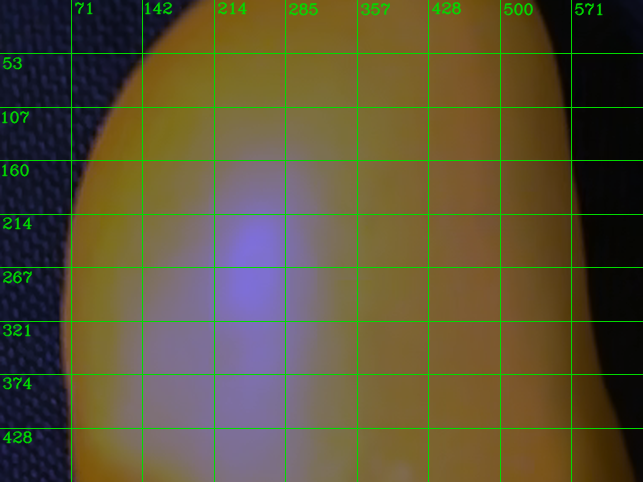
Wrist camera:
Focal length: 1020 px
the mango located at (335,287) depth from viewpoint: 10 centimeters
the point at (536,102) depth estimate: 11 centimeters
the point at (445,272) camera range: 10 centimeters
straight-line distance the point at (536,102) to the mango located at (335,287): 3 centimeters
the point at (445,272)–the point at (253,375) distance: 2 centimeters
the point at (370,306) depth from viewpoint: 10 centimeters
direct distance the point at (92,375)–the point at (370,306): 3 centimeters
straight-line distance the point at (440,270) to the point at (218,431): 3 centimeters
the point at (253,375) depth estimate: 10 centimeters
